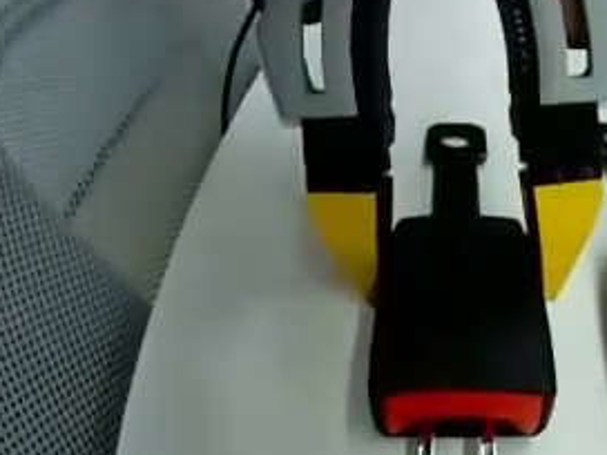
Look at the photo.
true distance the spot at x=387, y=453 to the spot at x=518, y=322:
5.7 centimetres
sensor-to-spot at x=541, y=213 distance:
12.8 centimetres
the spot at x=525, y=81 observed depth:
11.7 centimetres
